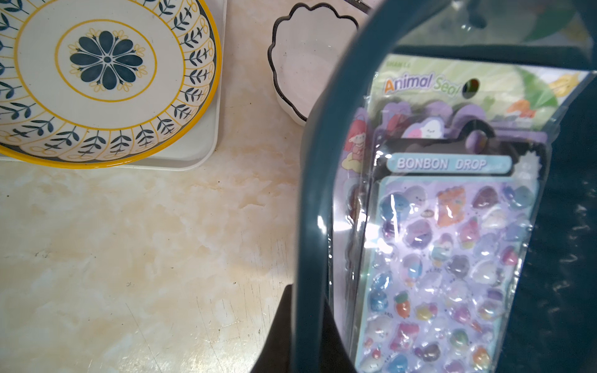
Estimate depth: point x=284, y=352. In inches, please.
Approximately 2.5 inches.

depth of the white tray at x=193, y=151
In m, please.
0.214 meters from the camera.

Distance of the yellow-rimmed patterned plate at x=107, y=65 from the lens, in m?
That's 0.196 meters.

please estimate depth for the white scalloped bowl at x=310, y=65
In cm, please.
26.3 centimeters or so.

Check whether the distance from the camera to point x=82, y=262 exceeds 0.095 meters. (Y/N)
Y.

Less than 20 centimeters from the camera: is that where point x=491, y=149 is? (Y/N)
Y.

